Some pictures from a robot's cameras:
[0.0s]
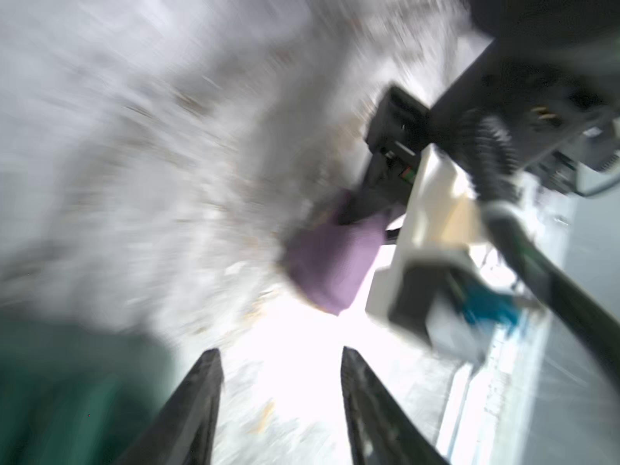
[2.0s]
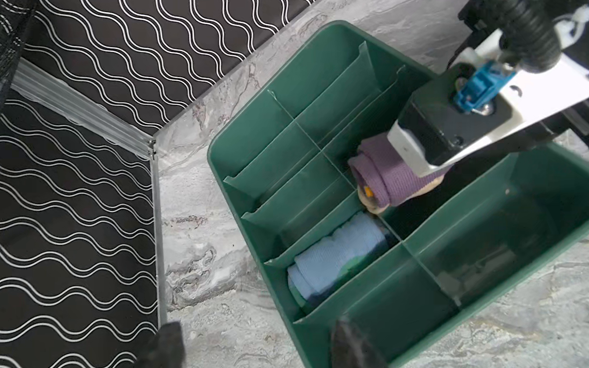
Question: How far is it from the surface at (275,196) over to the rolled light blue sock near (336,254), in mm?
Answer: about 91 mm

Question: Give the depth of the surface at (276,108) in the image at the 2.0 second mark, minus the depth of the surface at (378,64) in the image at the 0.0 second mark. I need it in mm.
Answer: 108 mm

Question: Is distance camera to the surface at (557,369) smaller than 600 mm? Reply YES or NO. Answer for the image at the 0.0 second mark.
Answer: YES

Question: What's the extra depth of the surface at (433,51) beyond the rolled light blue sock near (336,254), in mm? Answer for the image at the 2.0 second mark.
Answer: about 92 mm

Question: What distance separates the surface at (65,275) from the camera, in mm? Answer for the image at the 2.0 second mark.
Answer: about 383 mm

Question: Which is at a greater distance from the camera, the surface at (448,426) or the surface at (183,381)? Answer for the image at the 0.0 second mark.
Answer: the surface at (448,426)

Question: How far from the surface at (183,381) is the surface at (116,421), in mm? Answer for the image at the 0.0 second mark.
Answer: about 184 mm

